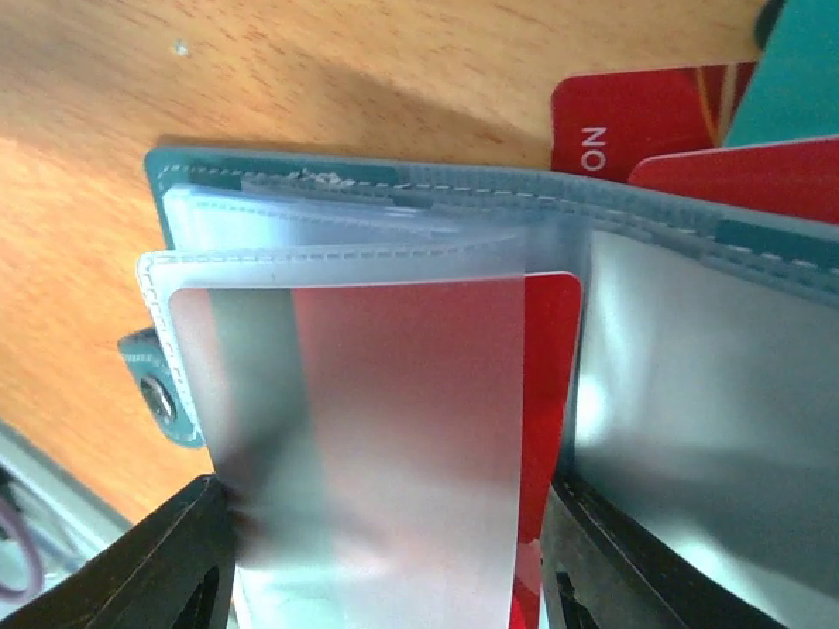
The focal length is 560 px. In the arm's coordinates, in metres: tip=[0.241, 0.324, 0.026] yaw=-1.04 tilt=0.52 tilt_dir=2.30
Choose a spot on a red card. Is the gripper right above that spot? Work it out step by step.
Red card: at (615, 119)
Going straight down, the gripper lands at: (387, 502)
Offset right in the image: about 0.022 m
Offset up in the image: about 0.063 m
Image right, in the arm's axes = (cos(yaw), sin(yaw)) = (cos(-1.04), sin(-1.04)) = (0.506, -0.862)
Image up, in the arm's axes = (-sin(yaw), cos(yaw)) = (0.862, 0.506)
Move = offset right * image right + offset up * image up = 0.022 * (0.506, -0.862) + 0.063 * (0.862, 0.506) = (0.065, 0.013) m
Target = tip + move = (0.241, 0.324) + (0.065, 0.013) = (0.306, 0.337) m
Length of the move = sqrt(0.065^2 + 0.013^2) = 0.066 m
Lined up (within 0.02 m)? 0.066 >= 0.02, so no
